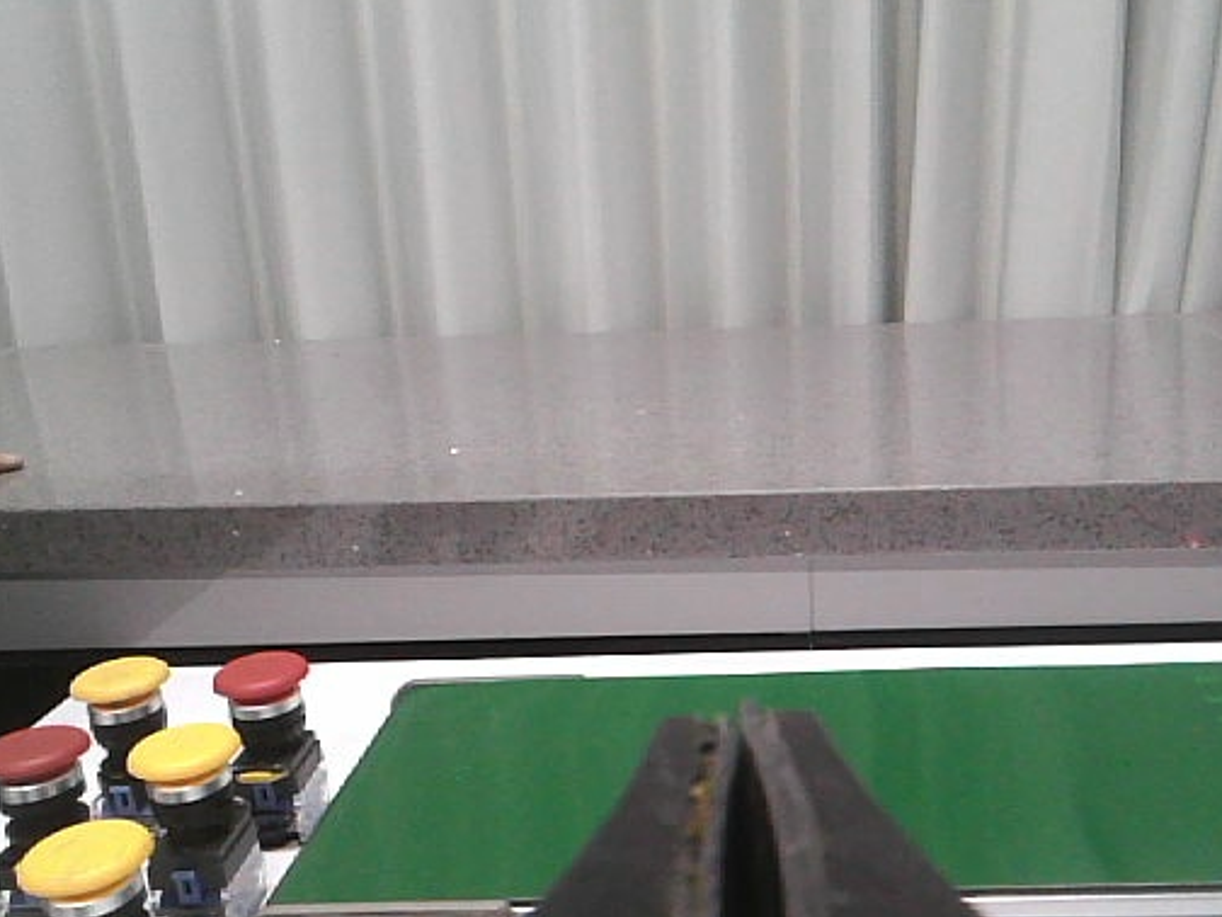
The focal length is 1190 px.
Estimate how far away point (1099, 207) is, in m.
1.20
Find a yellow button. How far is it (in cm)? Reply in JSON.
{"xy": [83, 862], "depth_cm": 36.9}
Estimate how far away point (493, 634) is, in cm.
69.3
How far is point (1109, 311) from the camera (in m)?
1.22
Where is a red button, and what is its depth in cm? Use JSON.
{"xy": [40, 753], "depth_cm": 43.4}
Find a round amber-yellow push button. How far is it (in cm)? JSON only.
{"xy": [180, 755], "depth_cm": 43.1}
